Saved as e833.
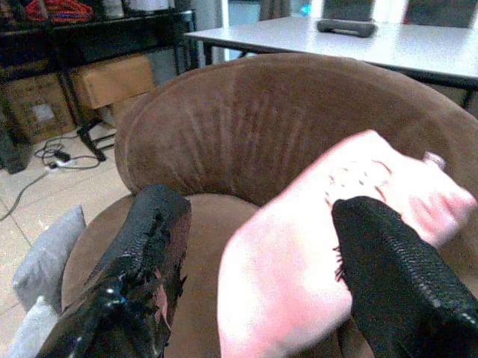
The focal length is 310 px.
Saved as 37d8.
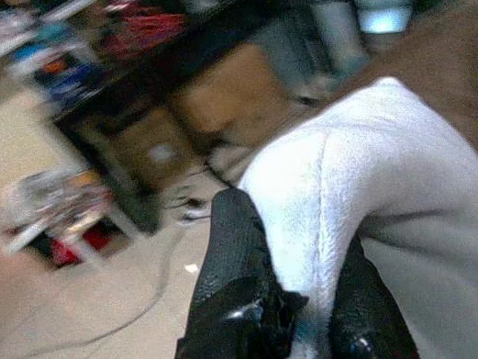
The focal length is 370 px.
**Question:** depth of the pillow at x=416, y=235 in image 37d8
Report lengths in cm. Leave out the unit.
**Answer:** 9.2

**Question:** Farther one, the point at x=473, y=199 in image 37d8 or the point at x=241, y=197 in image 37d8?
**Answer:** point at x=473, y=199 in image 37d8

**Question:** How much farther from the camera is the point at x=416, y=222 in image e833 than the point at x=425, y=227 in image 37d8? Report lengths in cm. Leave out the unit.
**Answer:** 22.2

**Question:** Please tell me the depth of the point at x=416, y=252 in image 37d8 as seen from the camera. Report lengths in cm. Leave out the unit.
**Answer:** 9.5

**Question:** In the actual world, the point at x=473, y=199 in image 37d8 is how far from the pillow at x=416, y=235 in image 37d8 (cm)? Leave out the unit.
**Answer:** 2.0

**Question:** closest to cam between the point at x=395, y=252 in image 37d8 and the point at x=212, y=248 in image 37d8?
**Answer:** point at x=212, y=248 in image 37d8

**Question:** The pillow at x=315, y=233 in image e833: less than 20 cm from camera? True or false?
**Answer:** false

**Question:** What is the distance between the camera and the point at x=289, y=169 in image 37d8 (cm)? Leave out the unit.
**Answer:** 7.0

